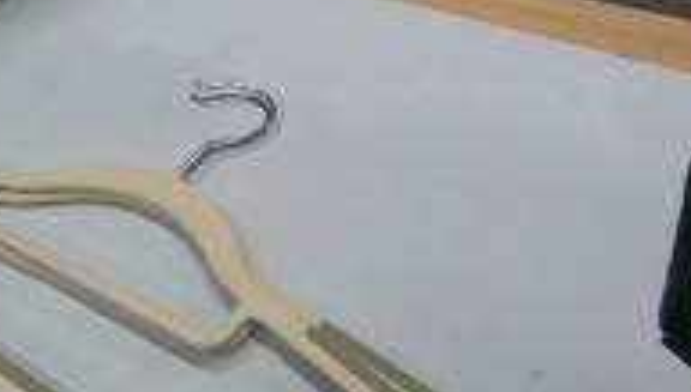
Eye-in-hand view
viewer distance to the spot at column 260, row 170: 371 mm
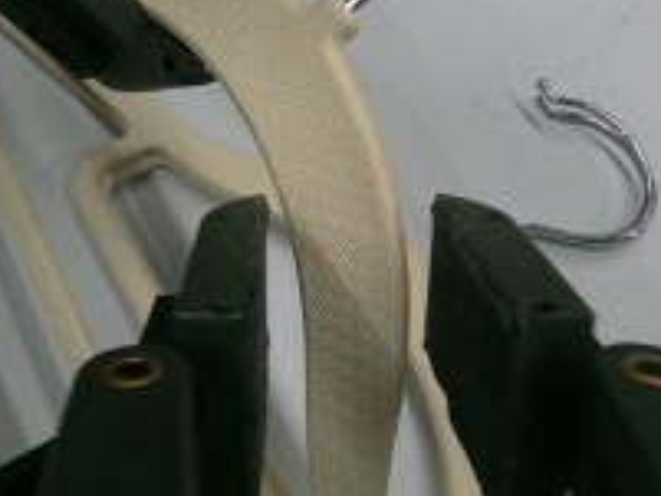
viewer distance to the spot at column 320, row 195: 91 mm
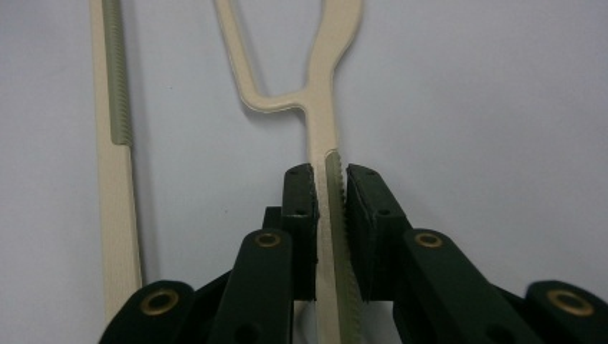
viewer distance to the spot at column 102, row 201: 104 mm
